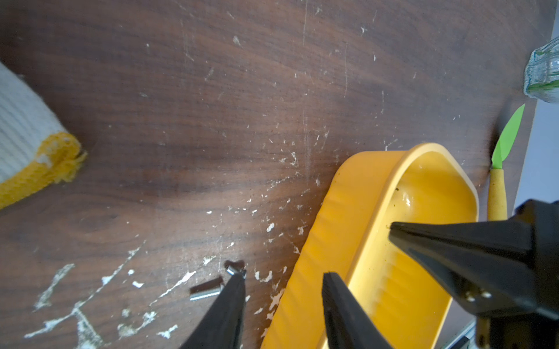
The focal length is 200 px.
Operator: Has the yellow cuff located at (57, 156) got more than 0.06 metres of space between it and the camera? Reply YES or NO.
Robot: YES
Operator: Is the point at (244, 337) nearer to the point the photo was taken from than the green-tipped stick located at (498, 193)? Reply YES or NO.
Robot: YES
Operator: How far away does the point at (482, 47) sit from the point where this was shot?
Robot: 0.281 metres
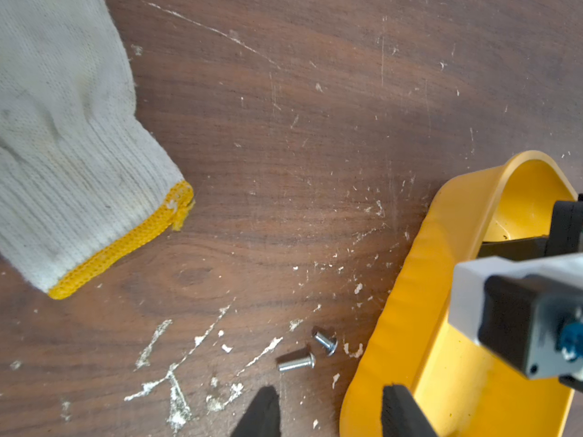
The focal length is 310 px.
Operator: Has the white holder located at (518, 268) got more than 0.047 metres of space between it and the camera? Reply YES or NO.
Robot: YES
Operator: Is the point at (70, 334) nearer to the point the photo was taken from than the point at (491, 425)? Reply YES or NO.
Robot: YES
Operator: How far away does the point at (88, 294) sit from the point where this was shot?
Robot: 0.157 metres
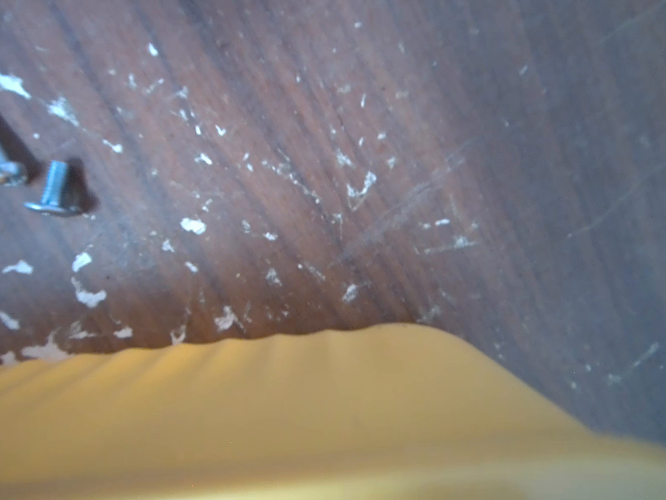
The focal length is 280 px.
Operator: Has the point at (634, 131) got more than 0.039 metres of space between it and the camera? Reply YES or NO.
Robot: YES
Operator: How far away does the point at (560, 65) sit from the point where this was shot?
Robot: 0.090 metres
